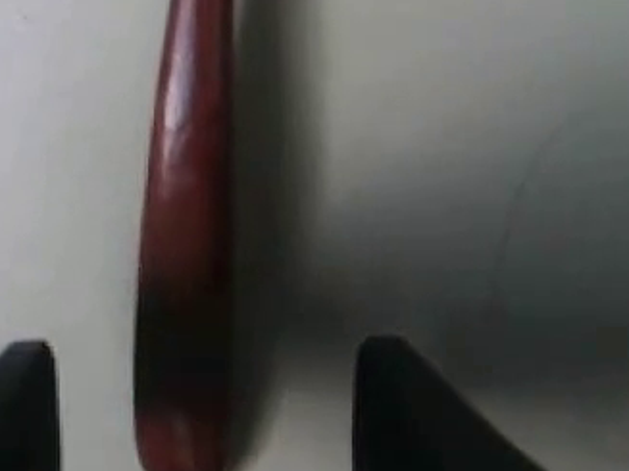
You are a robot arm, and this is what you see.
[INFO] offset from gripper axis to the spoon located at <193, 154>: left by 0.2 cm, then up by 3.0 cm
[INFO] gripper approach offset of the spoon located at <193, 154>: 1.3 cm
